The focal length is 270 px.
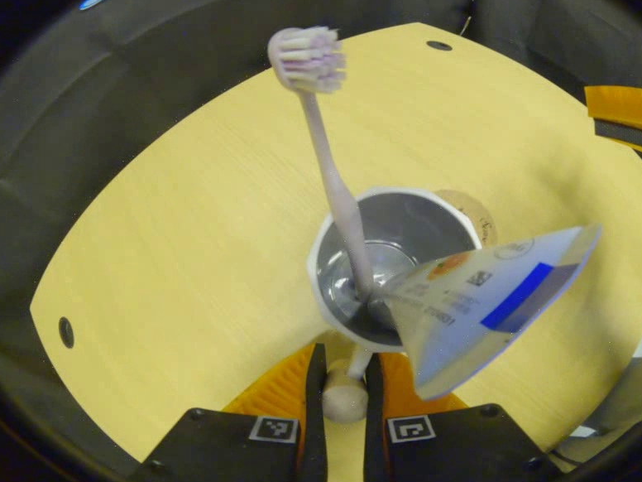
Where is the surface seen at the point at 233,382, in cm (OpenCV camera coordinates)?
(-8.4, 15.1, 20.8)

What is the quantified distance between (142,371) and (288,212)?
0.27m

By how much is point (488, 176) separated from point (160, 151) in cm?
42.8

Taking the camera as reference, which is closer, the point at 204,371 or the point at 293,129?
the point at 204,371

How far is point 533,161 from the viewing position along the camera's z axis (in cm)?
24.1

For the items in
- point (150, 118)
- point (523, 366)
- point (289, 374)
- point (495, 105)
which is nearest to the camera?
point (289, 374)

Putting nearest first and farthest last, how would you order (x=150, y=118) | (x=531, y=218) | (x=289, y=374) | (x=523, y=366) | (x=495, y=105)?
(x=289, y=374)
(x=523, y=366)
(x=531, y=218)
(x=495, y=105)
(x=150, y=118)

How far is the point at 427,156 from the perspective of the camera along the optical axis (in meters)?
0.26

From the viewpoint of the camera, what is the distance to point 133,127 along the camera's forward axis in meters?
0.34

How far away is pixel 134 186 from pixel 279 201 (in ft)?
0.75

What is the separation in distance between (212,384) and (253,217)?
19.7 centimetres

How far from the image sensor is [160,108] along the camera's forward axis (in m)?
0.35

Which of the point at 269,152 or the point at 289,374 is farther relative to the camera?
the point at 269,152

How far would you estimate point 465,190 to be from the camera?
0.779 ft

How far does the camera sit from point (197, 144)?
0.30m

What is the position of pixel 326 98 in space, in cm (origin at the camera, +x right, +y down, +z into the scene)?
(0.4, -21.3, 30.2)

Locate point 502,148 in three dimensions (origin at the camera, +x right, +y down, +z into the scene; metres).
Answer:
(0.222, -0.129, 0.251)

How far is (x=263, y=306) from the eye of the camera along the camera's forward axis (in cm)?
23.0

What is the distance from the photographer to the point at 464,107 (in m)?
0.28

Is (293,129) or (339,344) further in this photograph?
(293,129)

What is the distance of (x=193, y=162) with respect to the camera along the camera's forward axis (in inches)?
11.58

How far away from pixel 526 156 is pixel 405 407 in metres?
0.34

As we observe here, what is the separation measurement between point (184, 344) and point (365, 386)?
0.21 meters
